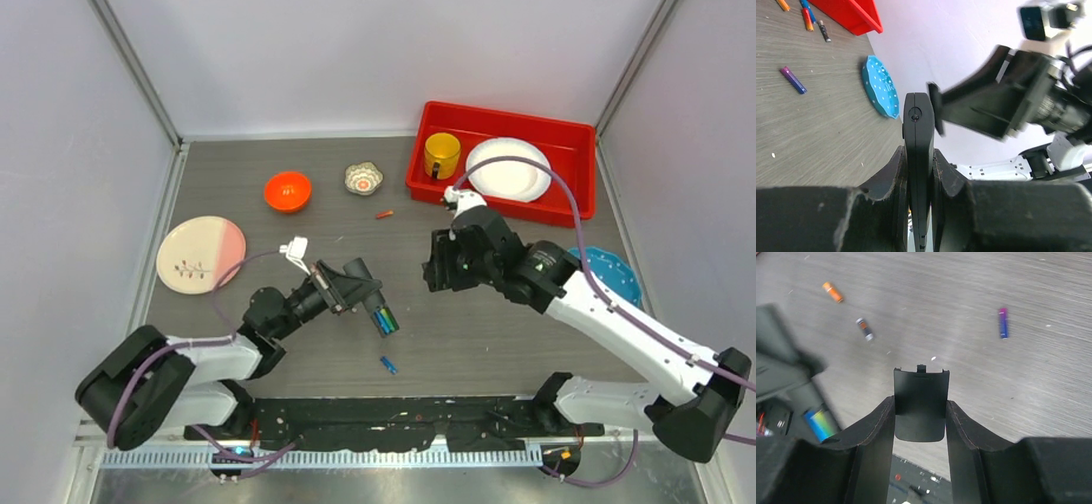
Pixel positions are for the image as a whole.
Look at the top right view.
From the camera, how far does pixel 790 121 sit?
0.275 m

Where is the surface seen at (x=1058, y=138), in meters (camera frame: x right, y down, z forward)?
(0.271, 0.024, 0.412)

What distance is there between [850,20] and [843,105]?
0.231 m

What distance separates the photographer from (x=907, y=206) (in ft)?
0.316

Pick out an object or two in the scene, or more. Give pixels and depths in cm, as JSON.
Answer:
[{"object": "remote", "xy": [918, 117], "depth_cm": 9.1}]

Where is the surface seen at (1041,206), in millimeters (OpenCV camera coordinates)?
(19, 13, 32)

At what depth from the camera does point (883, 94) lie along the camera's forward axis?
2.058 ft

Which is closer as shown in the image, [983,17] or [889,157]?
[889,157]

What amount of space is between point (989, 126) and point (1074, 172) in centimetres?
37.0

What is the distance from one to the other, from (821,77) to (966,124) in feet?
0.937

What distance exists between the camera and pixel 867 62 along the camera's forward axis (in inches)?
21.33

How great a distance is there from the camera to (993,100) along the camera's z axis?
0.221 m

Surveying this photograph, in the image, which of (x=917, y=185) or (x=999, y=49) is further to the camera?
(x=999, y=49)

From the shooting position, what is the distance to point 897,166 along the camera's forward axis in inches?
3.98

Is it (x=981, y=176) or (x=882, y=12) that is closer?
(x=981, y=176)

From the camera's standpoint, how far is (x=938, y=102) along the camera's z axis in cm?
22.5

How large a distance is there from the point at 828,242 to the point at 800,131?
30.3 centimetres

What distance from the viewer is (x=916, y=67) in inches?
28.67
